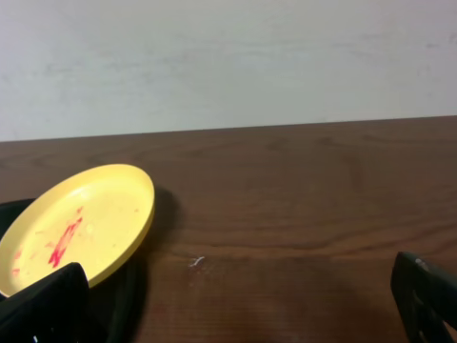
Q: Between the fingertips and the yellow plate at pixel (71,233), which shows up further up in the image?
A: The yellow plate at pixel (71,233).
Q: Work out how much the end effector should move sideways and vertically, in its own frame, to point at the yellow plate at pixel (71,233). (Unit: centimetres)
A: Left by 18.7 centimetres, down by 14.6 centimetres.
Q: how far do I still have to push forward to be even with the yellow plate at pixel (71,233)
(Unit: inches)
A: 8.8 inches.
